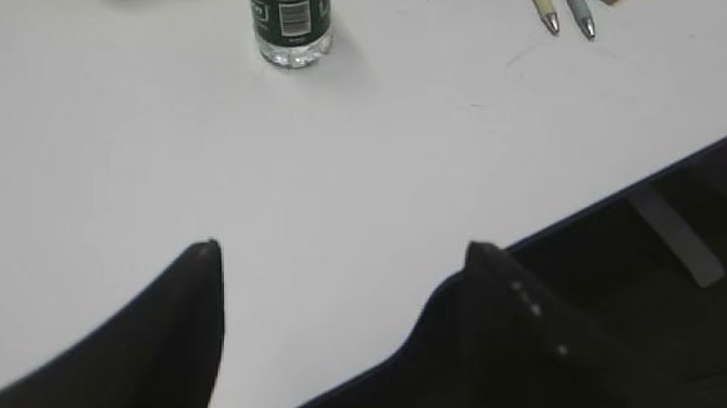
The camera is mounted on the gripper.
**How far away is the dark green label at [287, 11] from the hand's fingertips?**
Roughly 31.0 centimetres

